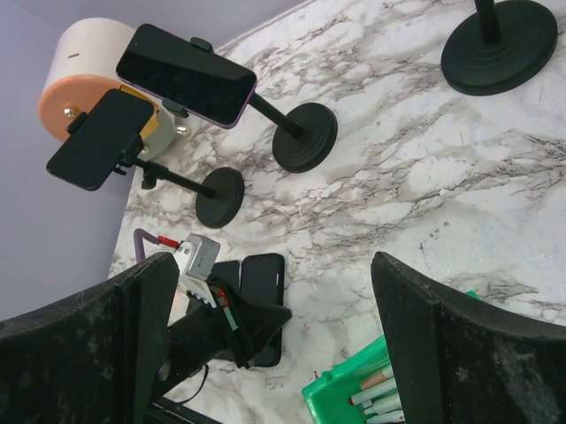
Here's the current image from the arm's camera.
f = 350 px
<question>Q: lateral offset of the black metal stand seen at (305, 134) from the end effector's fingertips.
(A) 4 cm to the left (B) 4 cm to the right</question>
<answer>B</answer>
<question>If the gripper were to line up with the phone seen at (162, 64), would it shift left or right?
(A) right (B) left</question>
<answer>B</answer>
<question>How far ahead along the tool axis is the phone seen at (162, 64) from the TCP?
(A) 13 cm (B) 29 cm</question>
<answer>B</answer>
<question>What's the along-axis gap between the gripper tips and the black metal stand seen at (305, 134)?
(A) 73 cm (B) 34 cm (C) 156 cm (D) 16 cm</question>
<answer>B</answer>
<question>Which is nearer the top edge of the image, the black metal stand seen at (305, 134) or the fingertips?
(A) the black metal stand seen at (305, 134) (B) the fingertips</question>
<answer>A</answer>
